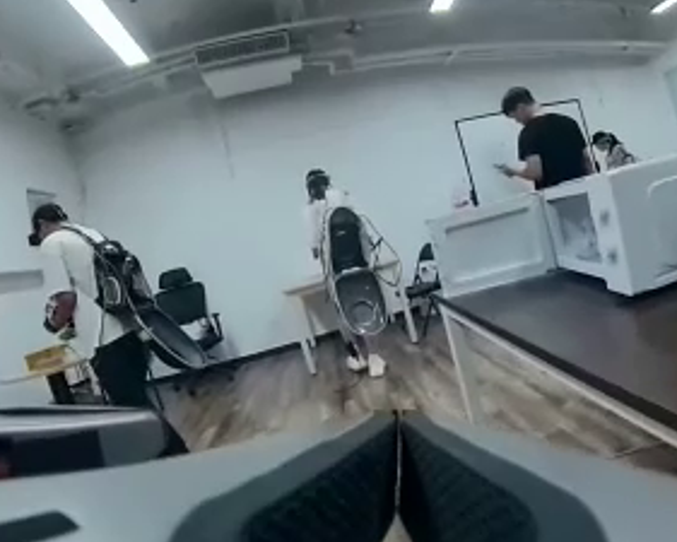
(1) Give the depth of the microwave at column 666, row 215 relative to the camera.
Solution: The depth of the microwave at column 666, row 215 is 52 cm.
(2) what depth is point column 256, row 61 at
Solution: In camera coordinates, point column 256, row 61 has a depth of 328 cm.
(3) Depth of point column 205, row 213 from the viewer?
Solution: The camera is separated from point column 205, row 213 by 407 cm.
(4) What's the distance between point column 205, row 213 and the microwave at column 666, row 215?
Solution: The straight-line distance between point column 205, row 213 and the microwave at column 666, row 215 is 417 cm.
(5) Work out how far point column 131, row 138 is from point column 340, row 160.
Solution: A string stretched from point column 131, row 138 to point column 340, row 160 would measure 255 cm.
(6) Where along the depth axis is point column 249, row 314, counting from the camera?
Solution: Looking through the camera, point column 249, row 314 is about 412 cm away.
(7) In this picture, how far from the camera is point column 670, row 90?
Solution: Point column 670, row 90 appears at a camera distance of 371 cm.
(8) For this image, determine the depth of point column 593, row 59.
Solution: Point column 593, row 59 appears at a camera distance of 390 cm.
